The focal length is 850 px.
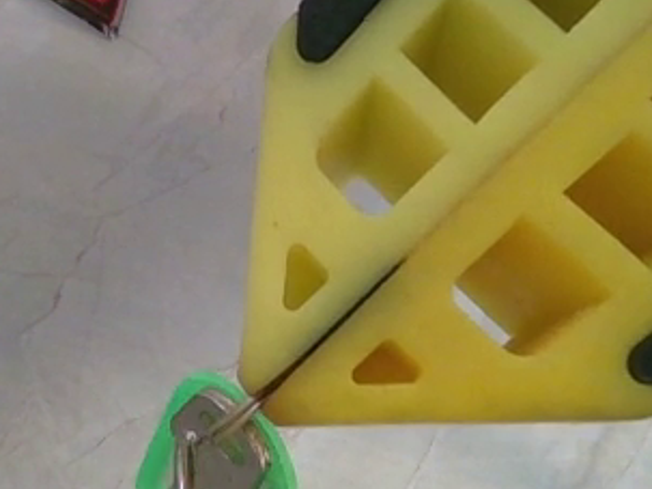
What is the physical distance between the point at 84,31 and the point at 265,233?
364 millimetres

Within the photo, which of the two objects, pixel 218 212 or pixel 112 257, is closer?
pixel 112 257

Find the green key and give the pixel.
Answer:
[231, 466]

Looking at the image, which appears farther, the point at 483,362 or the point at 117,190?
the point at 117,190

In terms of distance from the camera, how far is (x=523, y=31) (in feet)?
0.261

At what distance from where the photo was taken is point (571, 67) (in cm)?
7.9

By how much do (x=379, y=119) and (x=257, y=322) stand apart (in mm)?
24

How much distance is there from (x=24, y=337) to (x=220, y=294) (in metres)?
0.081

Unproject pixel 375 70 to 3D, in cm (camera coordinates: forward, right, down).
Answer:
(8.3, 0.5, -1.7)

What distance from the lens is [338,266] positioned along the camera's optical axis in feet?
0.276

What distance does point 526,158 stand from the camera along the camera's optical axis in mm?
81

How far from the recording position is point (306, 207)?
0.280 ft

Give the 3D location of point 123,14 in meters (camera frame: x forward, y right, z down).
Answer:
(0.435, -0.107, -0.122)

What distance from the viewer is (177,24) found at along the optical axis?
445mm

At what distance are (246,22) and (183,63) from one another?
6.0 centimetres

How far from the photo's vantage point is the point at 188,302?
0.328 m

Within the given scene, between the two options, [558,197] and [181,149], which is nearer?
[558,197]

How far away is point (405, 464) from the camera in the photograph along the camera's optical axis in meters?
0.316
